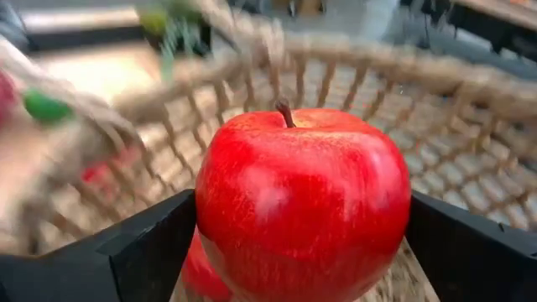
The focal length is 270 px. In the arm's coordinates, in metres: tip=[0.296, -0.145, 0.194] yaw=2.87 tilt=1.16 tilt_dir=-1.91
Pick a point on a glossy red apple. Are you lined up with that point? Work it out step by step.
Glossy red apple: pixel (304, 205)
Going straight down, the gripper lands at: (295, 198)
Offset right in the picture ≈ -0.006 m (measured in the arm's xy plane; from this camera angle, the point appears right of the landing spot)
Offset up in the picture ≈ -0.023 m
Picture right, in the arm's axes = (cos(yaw), sin(yaw)) = (cos(2.87), sin(2.87)) = (-0.963, 0.268)
Picture up, in the arm's axes = (-sin(yaw), cos(yaw)) = (-0.268, -0.963)
Move = offset right × picture right + offset up × picture up = -0.006 × (-0.963, 0.268) + (-0.023) × (-0.268, -0.963) = (0.012, 0.021) m
Target = tip + move = (0.296, -0.145) + (0.012, 0.021) = (0.308, -0.124) m
Length of the move = √(0.012² + 0.021²) = 0.024 m
Lined up (within 0.02 m)? 0.024 ≥ 0.02, so no
